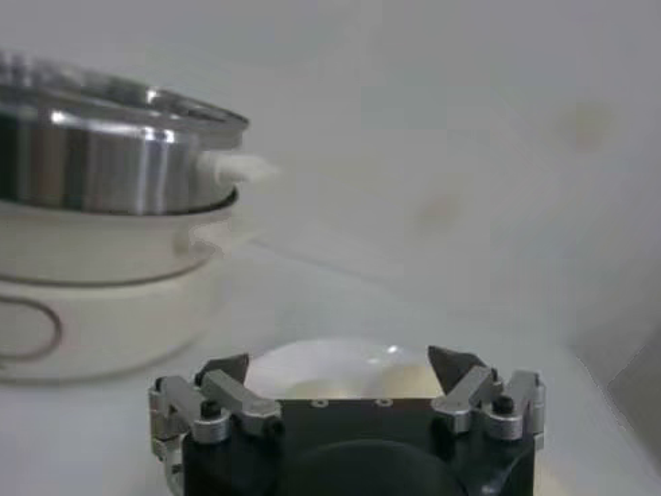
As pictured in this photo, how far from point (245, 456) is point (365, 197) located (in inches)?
23.36

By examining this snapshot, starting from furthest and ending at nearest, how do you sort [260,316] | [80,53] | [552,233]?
[80,53] → [552,233] → [260,316]

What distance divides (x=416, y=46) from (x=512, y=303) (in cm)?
41.2

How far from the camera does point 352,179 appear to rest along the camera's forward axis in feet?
2.31

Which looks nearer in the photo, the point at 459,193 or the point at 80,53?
the point at 459,193

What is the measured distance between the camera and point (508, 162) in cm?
65.7

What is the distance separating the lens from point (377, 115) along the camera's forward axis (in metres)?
0.68

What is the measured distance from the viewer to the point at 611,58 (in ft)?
2.00

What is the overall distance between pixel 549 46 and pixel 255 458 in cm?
68.0

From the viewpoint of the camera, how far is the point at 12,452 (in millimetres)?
266

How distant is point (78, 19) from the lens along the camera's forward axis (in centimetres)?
73.4

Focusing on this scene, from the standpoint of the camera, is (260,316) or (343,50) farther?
(343,50)

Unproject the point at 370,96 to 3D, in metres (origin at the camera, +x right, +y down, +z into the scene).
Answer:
(0.061, -0.229, 0.677)

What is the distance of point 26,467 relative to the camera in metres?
0.26

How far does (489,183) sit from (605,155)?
15.8 cm

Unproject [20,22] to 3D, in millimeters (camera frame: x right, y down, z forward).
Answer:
(-534, -389, 753)

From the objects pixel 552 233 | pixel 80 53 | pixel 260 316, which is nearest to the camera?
pixel 260 316

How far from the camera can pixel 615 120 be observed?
62.0 centimetres

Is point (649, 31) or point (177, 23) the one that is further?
point (177, 23)

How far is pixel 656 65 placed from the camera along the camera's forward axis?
0.60m

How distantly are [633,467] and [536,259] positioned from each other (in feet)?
0.95

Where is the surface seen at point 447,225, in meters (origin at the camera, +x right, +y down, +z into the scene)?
(0.180, -0.034, 0.689)

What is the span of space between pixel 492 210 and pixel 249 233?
1.269 feet
